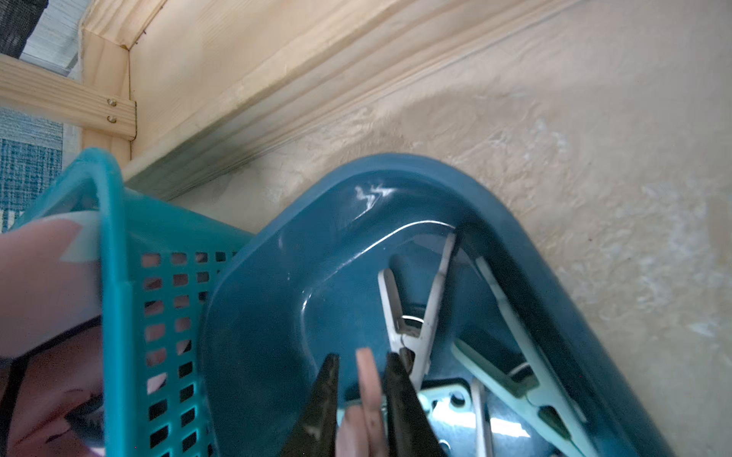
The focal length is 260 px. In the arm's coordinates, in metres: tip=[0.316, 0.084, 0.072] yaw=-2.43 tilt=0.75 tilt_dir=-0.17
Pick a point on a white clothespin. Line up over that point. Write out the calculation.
White clothespin: pixel (416, 316)
Where the gripper would land: (367, 370)
Error right in the image ≈ 0.000 m
Error up in the image ≈ 0.008 m
Image right, in the arm's axes = (cos(yaw), sin(yaw)) = (cos(-2.43), sin(-2.43)) = (-0.757, -0.653)
Image up, in the arm's axes = (-sin(yaw), cos(yaw)) = (0.653, -0.757)
Move = error right * image right + error up * image up = 0.000 * (-0.757, -0.653) + 0.008 * (0.653, -0.757) = (0.005, -0.006) m
Goal = tip + move = (0.316, 0.084) + (0.005, -0.006) = (0.321, 0.078) m
Length of the move = sqrt(0.005^2 + (-0.006)^2) = 0.008 m
Already lined up (within 0.02 m)? 0.008 < 0.02, so yes
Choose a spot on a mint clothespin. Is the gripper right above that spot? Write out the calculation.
Mint clothespin: pixel (543, 392)
Where the gripper would land: (367, 370)
Error right in the image ≈ 0.057 m
Error up in the image ≈ -0.011 m
Image right, in the arm's axes = (cos(yaw), sin(yaw)) = (cos(-2.43), sin(-2.43)) = (-0.757, -0.653)
Image up, in the arm's axes = (-sin(yaw), cos(yaw)) = (0.653, -0.757)
Move = error right * image right + error up * image up = 0.057 * (-0.757, -0.653) + (-0.011) * (0.653, -0.757) = (-0.050, -0.029) m
Goal = tip + move = (0.316, 0.084) + (-0.050, -0.029) = (0.266, 0.055) m
Length of the move = sqrt((-0.050)^2 + (-0.029)^2) = 0.058 m
Lined up (within 0.02 m)? 0.058 >= 0.02, so no
